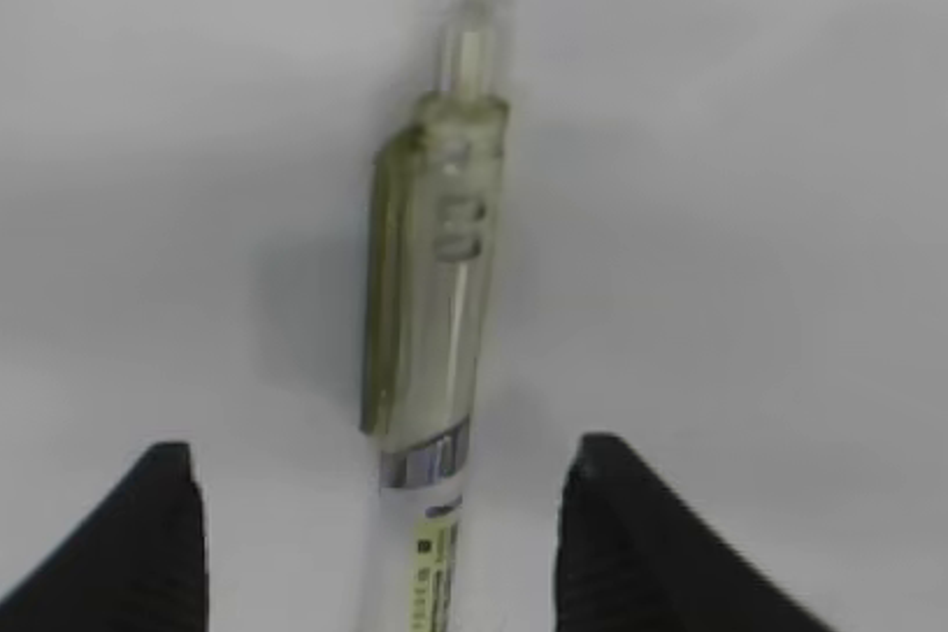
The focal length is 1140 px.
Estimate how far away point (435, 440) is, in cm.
14.7
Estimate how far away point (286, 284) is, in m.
0.150
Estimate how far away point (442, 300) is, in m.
0.140
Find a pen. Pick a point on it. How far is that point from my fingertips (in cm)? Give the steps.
Where the fingertips would meet: pixel (375, 471), depth: about 12.1 cm
Pen: pixel (428, 419), depth: about 14.6 cm
Ahead = object depth - fingertip depth = 14.6 - 12.1 = 2.5 cm
Right of the fingertips: about 0.7 cm
Down from the fingertips: about -0.2 cm
Total distance = sqrt(ahead^2 + right^2 + down^2) = sqrt(2.5^2 + 0.7^2 + (-0.2)^2) = 2.6 cm
